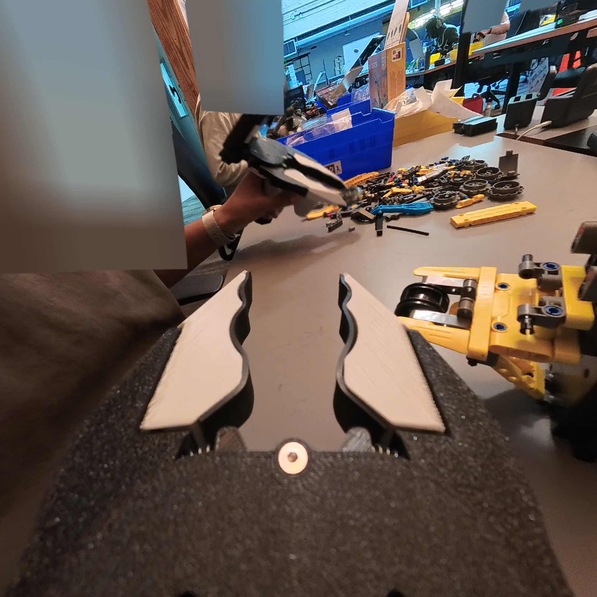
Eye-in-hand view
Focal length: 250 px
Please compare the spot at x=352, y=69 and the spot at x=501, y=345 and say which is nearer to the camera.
It's the spot at x=501, y=345.

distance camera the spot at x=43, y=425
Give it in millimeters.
That's 169 mm.

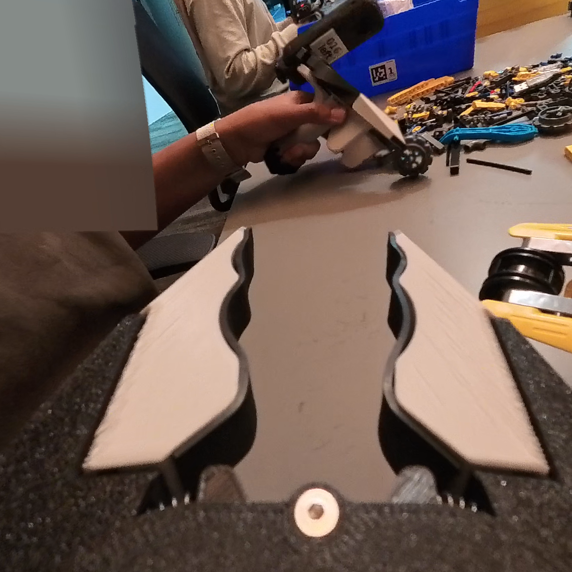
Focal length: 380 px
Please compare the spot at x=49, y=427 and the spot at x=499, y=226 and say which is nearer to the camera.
It's the spot at x=49, y=427.

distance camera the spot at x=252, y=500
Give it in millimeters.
That's 197 mm.

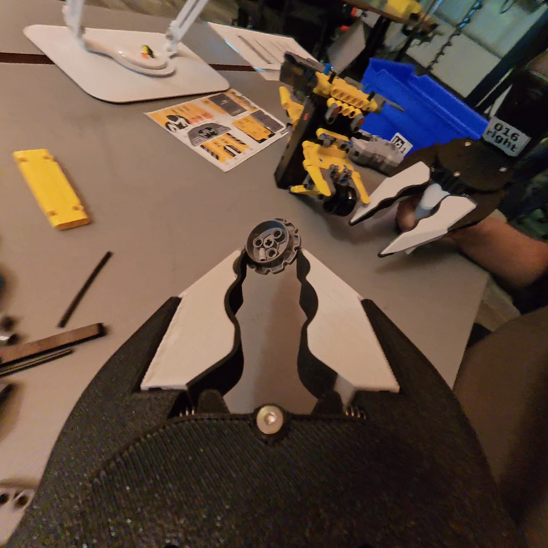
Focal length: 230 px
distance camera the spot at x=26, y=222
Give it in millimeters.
That's 180 mm.

